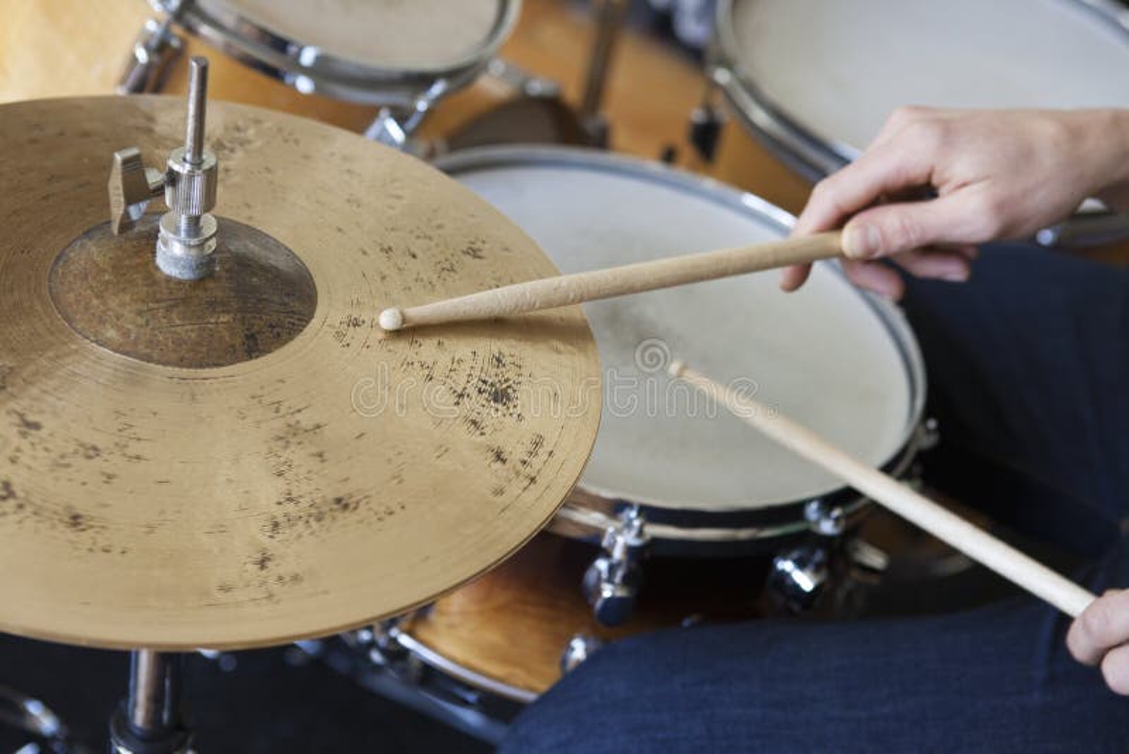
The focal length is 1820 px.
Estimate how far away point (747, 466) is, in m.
1.154
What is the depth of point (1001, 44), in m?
1.676
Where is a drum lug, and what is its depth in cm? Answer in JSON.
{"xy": [617, 569], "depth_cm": 107.8}
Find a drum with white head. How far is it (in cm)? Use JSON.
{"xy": [716, 335], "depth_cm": 125.8}
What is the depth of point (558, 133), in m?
1.782
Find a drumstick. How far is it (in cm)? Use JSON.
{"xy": [617, 283], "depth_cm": 97.8}
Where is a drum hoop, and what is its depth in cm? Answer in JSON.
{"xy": [738, 205], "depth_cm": 139.5}
